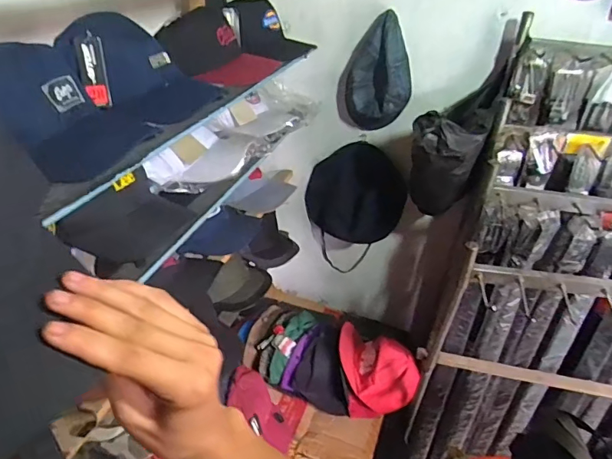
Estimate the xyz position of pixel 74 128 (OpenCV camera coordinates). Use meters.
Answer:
(-0.238, -0.104, 0.473)

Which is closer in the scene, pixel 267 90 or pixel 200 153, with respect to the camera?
pixel 200 153

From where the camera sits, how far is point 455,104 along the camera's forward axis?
3.528 feet

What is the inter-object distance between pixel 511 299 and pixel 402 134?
1.530 feet

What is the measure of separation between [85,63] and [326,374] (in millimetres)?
860

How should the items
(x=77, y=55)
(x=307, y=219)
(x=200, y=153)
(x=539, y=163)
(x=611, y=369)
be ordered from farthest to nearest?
1. (x=307, y=219)
2. (x=611, y=369)
3. (x=539, y=163)
4. (x=200, y=153)
5. (x=77, y=55)

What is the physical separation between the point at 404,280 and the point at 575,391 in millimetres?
520

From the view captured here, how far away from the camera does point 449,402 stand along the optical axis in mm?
1179

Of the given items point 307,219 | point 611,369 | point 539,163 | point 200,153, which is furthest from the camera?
point 307,219

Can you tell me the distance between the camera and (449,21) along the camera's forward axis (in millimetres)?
1026

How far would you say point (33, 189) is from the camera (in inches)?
12.84

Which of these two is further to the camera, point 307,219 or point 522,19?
point 307,219

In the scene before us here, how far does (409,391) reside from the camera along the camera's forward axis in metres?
1.136

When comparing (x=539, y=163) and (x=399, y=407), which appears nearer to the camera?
(x=539, y=163)

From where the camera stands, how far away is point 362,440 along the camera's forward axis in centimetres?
107.5

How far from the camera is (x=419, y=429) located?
1.280m

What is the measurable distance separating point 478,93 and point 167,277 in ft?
2.538

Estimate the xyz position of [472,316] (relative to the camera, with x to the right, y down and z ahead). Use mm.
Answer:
(354, 185, 976)

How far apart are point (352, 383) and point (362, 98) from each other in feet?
2.234

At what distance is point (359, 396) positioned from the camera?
3.670 ft

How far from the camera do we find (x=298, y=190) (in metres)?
1.310

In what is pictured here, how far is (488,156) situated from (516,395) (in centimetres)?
56.6

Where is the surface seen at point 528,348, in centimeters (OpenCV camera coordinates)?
(49.4, 26.5, 102.2)
